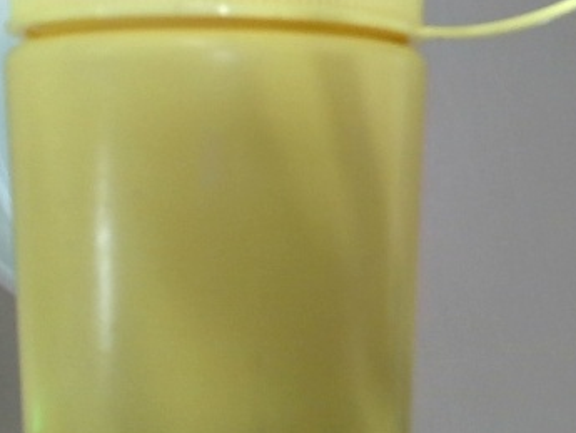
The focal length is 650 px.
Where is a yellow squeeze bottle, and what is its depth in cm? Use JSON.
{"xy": [216, 77], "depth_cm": 7.1}
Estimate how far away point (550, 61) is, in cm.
33.9
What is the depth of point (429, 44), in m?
0.337
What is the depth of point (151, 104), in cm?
7.1
